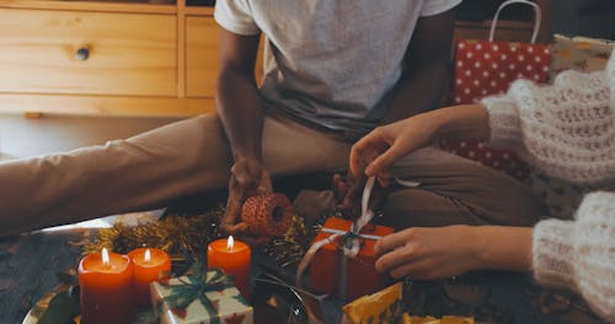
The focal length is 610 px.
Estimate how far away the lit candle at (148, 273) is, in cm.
78.2
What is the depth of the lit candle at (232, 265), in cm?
81.4
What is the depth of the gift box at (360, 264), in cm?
90.8
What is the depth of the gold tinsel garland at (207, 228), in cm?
102.6
